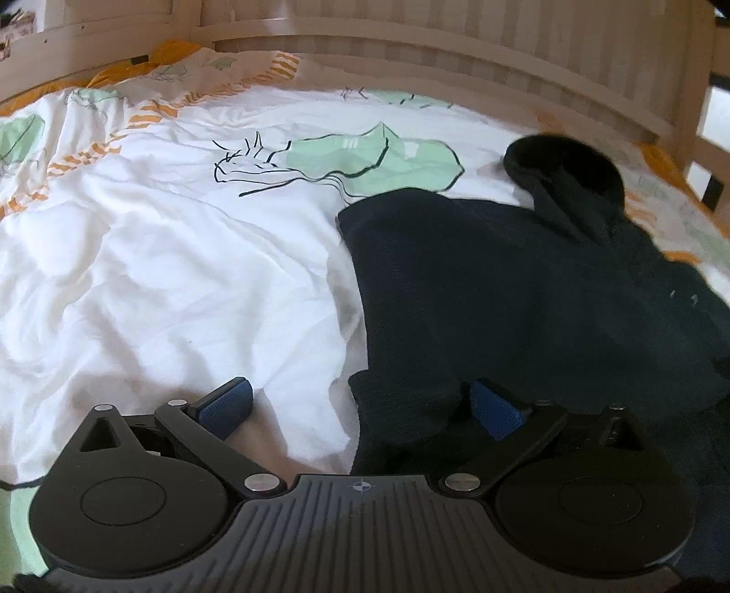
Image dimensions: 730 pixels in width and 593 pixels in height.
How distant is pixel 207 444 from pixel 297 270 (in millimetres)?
126

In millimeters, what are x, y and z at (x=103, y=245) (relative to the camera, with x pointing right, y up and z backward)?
(-174, 40, -178)

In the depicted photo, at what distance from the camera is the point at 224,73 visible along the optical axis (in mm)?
707

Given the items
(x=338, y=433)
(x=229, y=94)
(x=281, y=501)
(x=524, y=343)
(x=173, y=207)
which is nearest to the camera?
(x=281, y=501)

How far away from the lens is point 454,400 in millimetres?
127

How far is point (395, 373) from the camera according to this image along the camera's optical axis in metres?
0.135

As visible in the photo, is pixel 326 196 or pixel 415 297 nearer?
pixel 415 297

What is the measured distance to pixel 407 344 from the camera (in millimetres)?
145

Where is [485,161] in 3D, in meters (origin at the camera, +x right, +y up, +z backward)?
(0.166, 0.193, -0.406)

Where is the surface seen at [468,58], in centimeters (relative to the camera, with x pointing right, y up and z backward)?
(34.0, 78.5, -83.2)

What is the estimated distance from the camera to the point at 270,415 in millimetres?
122

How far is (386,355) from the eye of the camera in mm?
142

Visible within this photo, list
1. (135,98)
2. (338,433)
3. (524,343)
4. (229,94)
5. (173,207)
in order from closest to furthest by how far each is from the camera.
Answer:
(338,433)
(524,343)
(173,207)
(135,98)
(229,94)

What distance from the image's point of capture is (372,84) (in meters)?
0.786

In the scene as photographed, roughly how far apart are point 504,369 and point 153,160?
0.400 meters

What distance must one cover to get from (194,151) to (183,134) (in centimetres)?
9.0

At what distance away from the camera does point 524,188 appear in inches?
12.88

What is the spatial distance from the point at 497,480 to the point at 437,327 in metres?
0.100

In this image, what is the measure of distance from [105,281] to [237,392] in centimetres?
11.2

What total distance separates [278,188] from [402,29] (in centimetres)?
95.8

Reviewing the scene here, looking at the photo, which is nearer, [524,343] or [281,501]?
[281,501]

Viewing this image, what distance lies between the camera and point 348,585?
0.037m

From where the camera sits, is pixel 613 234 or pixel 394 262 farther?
pixel 613 234
